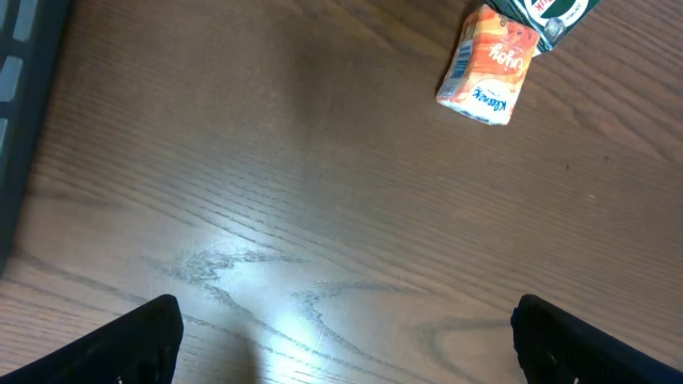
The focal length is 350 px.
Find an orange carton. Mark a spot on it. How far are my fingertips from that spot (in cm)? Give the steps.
Where the fingertips would meet: pixel (339, 315), depth ≈ 9.5 cm
Orange carton: pixel (480, 90), depth ≈ 25.1 cm
Forward = object depth − fingertip depth = 25.1 − 9.5 = 15.6 cm
Right of the fingertips ≈ 10.1 cm
Down from the fingertips ≈ -10.9 cm
Distance = √(forward² + right² + down²) = √(15.6² + 10.1² + (-10.9)²) = 21.5 cm
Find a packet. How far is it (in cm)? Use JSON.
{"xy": [553, 16], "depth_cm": 25.4}
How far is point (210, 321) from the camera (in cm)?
27.8
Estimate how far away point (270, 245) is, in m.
0.277
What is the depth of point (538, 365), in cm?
8.4
